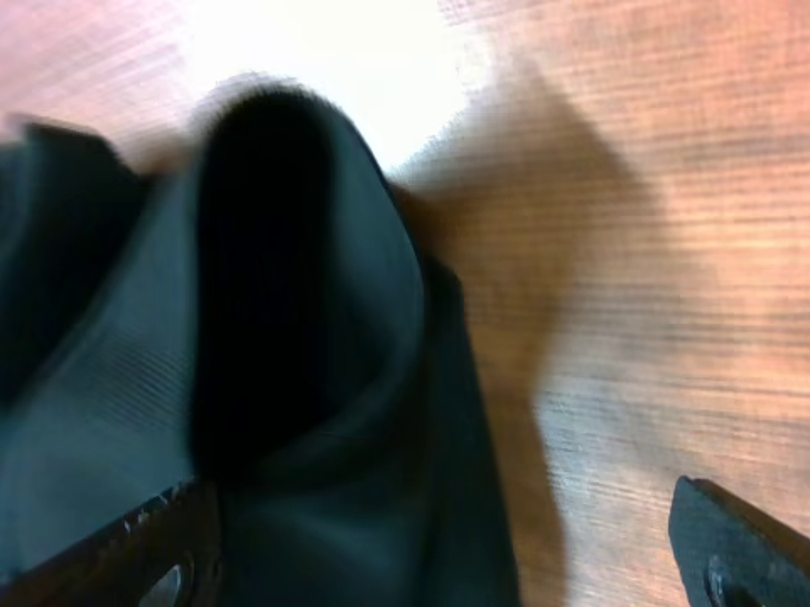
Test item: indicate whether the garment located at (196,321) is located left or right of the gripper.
left
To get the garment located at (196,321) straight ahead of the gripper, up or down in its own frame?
up
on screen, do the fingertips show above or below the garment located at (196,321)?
below
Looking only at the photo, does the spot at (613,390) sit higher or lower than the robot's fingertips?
higher
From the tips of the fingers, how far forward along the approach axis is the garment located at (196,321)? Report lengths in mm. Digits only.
20
